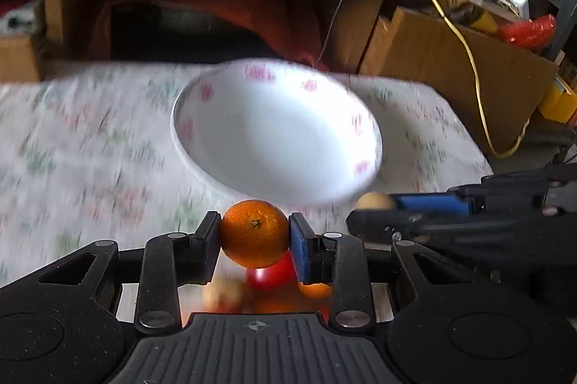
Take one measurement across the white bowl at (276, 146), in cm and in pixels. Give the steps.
True span ≈ 17.9 cm
Edge pixels: (173, 105), (381, 161)
Apparent span = sqrt((381 - 173)^2 + (161 - 105)^2) = 215 px
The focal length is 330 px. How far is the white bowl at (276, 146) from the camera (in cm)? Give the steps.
Depth = focal length * true span / apparent span = 330 * 17.9 / 215 = 27.5 cm
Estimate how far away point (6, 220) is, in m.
0.194
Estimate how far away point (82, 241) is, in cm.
20.4
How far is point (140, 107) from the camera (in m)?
0.313
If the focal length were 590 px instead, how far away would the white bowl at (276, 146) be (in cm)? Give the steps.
Depth = focal length * true span / apparent span = 590 * 17.9 / 215 = 49.1 cm
